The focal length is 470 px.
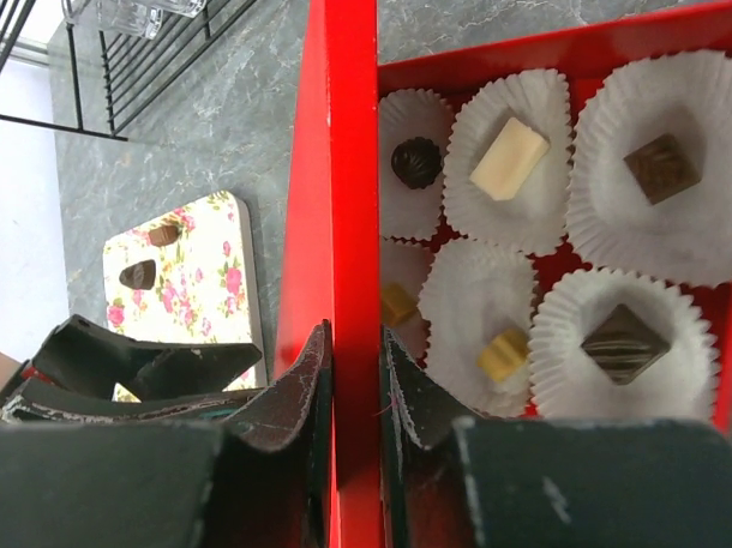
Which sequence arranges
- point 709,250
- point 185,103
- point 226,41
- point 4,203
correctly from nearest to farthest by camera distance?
1. point 709,250
2. point 226,41
3. point 185,103
4. point 4,203

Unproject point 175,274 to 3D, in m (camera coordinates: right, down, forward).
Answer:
(-0.195, 0.000, 0.480)

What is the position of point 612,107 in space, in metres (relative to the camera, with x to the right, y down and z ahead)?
(0.103, -0.070, 0.195)

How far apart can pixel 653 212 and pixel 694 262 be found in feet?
0.081

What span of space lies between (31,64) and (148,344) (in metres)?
0.743

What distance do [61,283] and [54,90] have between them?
1.005 ft

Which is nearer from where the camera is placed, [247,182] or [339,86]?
[339,86]

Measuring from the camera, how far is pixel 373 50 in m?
0.104

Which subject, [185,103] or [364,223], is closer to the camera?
[364,223]

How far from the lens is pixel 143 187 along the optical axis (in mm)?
529

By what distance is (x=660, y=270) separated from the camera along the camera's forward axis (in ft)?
0.624

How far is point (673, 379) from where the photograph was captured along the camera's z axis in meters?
0.182

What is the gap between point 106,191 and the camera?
0.604 meters

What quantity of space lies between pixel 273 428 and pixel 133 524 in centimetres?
4.5

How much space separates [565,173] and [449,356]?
0.105 m

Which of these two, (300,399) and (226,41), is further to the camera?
(226,41)

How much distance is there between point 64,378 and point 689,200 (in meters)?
0.319

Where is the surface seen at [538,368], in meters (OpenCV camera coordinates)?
(0.078, 0.043, 0.211)

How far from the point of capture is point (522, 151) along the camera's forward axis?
0.214m

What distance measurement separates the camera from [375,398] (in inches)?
4.60

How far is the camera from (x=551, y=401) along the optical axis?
20.5cm

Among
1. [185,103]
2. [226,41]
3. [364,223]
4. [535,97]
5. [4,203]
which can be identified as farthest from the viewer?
[4,203]

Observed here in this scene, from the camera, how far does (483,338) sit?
23.7cm
